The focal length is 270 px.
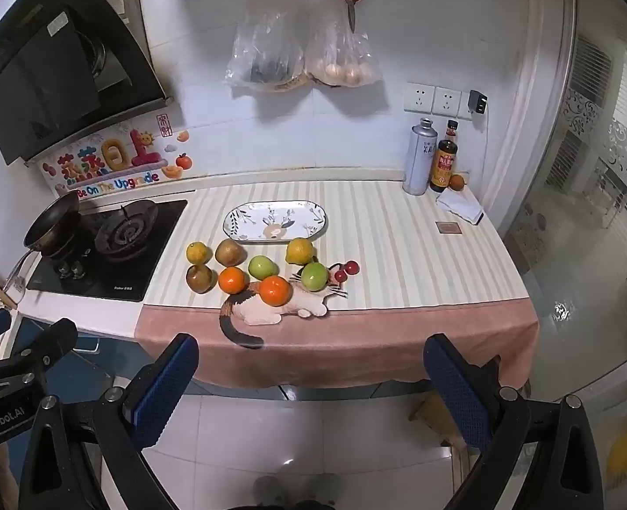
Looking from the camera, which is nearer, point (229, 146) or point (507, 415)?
point (507, 415)

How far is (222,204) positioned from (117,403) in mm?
809

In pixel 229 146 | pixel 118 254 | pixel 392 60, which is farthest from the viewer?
pixel 229 146

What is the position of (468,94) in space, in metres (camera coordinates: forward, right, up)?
(0.609, 0.464, 0.482)

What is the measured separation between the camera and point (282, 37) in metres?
0.456

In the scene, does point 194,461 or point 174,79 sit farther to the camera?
point 194,461

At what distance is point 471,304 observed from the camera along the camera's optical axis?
543 mm

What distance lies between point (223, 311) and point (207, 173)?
52.4cm

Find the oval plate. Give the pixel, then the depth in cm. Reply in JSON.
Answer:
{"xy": [276, 221], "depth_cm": 73.5}

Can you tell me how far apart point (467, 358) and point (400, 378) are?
0.601 feet

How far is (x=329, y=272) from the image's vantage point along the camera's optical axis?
2.043 ft

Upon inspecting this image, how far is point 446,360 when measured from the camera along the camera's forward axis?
0.092 meters

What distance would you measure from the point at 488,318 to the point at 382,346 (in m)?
0.266

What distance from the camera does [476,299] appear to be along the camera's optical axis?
21.62 inches

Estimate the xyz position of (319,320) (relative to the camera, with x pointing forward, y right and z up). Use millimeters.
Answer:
(542, 12, -133)

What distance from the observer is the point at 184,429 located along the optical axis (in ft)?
3.247

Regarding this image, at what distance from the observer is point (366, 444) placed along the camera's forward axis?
37.83 inches

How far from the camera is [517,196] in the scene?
0.704 m
